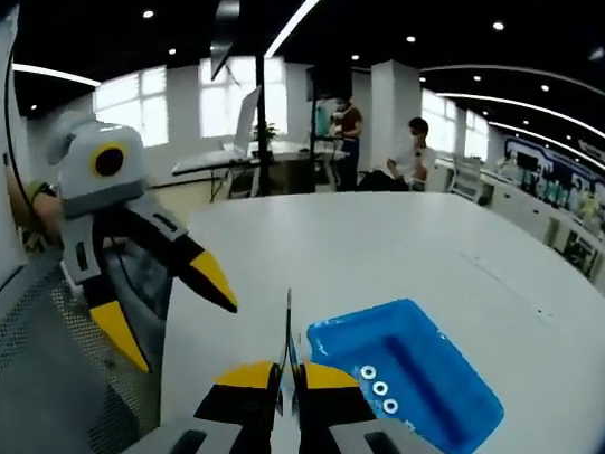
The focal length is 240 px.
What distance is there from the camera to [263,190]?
92.2 cm

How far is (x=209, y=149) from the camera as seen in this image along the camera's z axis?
3.842 meters

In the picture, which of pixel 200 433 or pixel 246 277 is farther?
pixel 246 277

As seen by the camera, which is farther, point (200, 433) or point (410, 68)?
point (410, 68)

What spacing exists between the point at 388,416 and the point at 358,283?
8.16 inches

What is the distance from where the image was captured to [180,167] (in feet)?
2.331

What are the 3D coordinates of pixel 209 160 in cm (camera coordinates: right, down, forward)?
(-33.3, -24.8, 79.2)

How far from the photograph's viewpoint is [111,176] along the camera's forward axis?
0.127m

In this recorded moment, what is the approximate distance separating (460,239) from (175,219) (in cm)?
61.0

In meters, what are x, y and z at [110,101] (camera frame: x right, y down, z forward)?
(-3.435, -2.450, 2.787)

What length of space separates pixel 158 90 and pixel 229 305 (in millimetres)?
4614

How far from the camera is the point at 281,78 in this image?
370.6 cm

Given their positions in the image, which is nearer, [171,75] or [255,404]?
[255,404]

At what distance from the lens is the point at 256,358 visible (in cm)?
21.1

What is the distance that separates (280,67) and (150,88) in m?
2.378

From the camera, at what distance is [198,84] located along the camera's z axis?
131.08 inches

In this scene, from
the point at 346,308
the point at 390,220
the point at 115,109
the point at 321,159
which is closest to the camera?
the point at 346,308

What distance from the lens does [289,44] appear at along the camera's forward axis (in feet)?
10.436

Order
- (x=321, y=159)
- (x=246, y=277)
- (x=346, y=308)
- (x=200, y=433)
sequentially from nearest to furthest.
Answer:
(x=200, y=433)
(x=346, y=308)
(x=246, y=277)
(x=321, y=159)

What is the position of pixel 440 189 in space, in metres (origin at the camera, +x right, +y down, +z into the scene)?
(1.768, -0.510, 2.648)

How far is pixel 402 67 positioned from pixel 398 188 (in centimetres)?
275.4

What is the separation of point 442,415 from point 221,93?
451.2cm

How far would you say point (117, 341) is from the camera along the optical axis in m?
0.087
